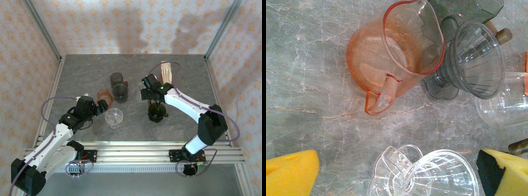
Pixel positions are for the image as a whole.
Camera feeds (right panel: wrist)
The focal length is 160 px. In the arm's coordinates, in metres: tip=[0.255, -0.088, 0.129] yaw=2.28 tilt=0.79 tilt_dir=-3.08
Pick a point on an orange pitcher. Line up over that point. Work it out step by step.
Orange pitcher: at (388, 61)
Going straight down, the gripper lands at: (347, 139)
Gap right in the picture ≈ 0.017 m
Gap up in the picture ≈ 0.076 m
Picture right, in the arm's axes = (cos(yaw), sin(yaw)) = (cos(2.28), sin(2.28)) = (-0.651, 0.759)
Picture up, in the arm's axes = (-sin(yaw), cos(yaw)) = (-0.759, -0.651)
Move = gap right · picture right + gap up · picture up = 0.017 · (-0.651, 0.759) + 0.076 · (-0.759, -0.651) = (-0.069, -0.037) m
Goal = tip + move = (0.255, -0.088) + (-0.069, -0.037) = (0.186, -0.125) m
Length of the move = √((-0.069)² + (-0.037)²) = 0.078 m
Lined up already (within 0.02 m)? 0.078 ≥ 0.02, so no
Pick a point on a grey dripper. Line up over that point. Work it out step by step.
Grey dripper: at (474, 59)
Going straight down, the gripper lands at: (347, 139)
Gap right in the picture ≈ 0.180 m
Gap up in the picture ≈ 0.118 m
Picture right, in the arm's axes = (cos(yaw), sin(yaw)) = (cos(2.28), sin(2.28)) = (-0.651, 0.759)
Picture up, in the arm's axes = (-sin(yaw), cos(yaw)) = (-0.759, -0.651)
Move = gap right · picture right + gap up · picture up = 0.180 · (-0.651, 0.759) + 0.118 · (-0.759, -0.651) = (-0.207, 0.060) m
Goal = tip + move = (0.255, -0.088) + (-0.207, 0.060) = (0.048, -0.028) m
Length of the move = √((-0.207)² + 0.060²) = 0.216 m
Lined up already (within 0.02 m)? 0.216 ≥ 0.02, so no
